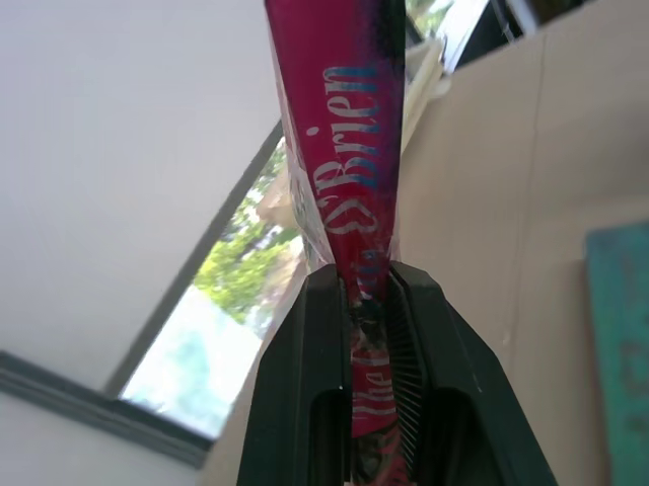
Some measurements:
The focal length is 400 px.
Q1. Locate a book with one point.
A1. (345, 122)

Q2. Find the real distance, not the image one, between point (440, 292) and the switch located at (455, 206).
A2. I don't see the switch anywhere in the frame.

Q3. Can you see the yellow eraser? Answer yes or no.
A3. no

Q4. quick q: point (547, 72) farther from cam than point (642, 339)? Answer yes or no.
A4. yes

